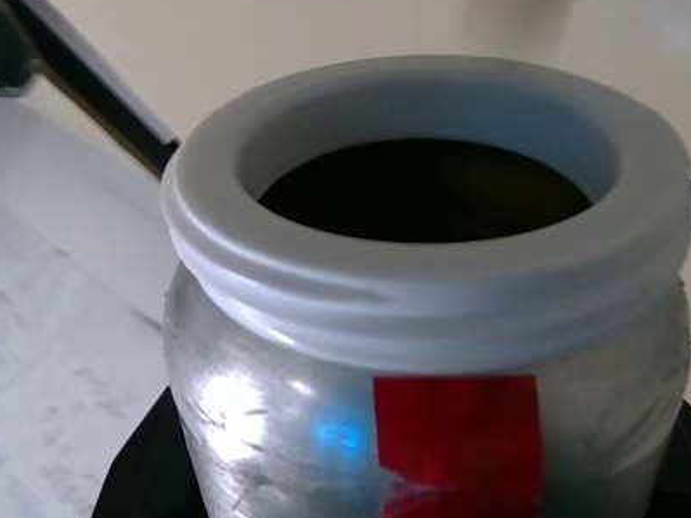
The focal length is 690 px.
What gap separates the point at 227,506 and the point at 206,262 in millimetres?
28

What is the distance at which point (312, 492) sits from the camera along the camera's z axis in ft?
0.21

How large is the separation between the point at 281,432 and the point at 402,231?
4.2 centimetres

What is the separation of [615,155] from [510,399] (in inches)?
1.20

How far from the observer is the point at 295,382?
0.214 feet

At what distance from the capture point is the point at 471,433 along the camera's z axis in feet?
0.20

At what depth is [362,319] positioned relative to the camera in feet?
0.20

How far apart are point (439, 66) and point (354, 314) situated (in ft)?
0.14

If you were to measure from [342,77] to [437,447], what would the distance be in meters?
0.05

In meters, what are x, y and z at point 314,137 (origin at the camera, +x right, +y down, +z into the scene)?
(-0.004, -0.016, 0.090)

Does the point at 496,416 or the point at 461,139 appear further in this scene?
the point at 461,139

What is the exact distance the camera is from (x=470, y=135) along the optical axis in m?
0.09

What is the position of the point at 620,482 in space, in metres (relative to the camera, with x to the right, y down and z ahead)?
(0.028, 0.023, 0.068)

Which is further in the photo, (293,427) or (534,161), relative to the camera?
(534,161)

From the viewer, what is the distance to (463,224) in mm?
97

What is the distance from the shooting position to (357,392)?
64 mm

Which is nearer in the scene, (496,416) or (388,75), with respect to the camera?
(496,416)

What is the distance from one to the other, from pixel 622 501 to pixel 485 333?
0.03 metres

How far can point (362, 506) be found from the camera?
64 mm

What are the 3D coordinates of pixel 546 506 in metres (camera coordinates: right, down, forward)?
(0.020, 0.024, 0.065)

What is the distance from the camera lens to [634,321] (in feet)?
0.22
